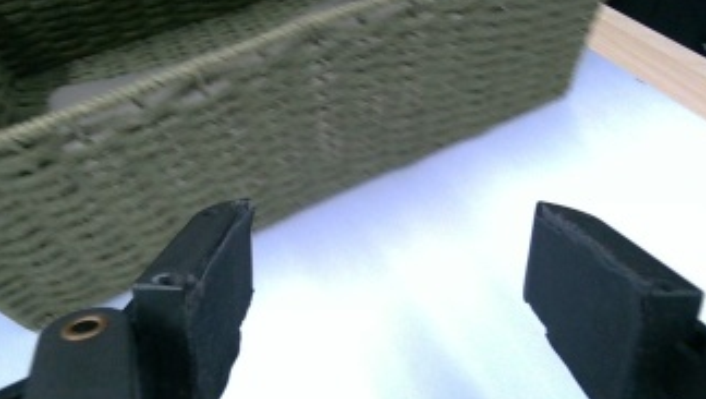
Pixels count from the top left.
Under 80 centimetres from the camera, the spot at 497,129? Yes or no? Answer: yes
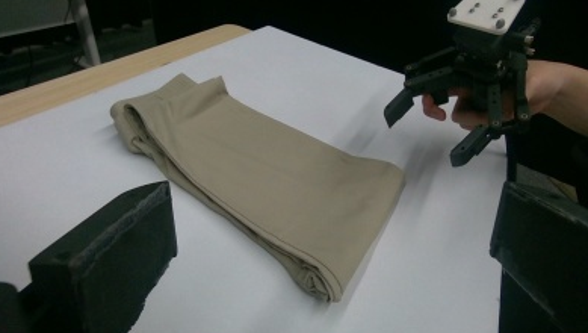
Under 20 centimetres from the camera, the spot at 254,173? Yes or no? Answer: no
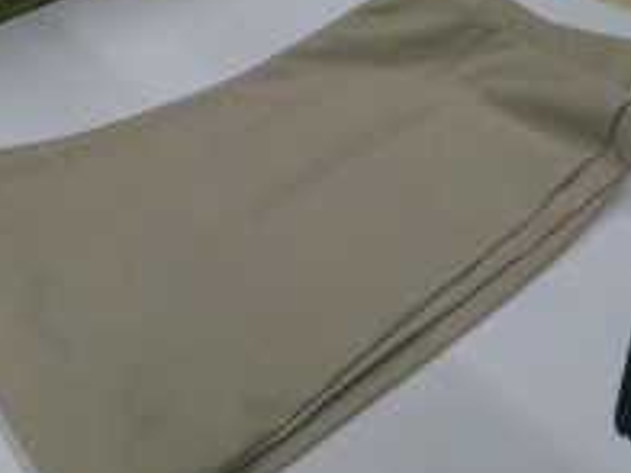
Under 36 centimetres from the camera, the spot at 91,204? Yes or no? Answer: yes
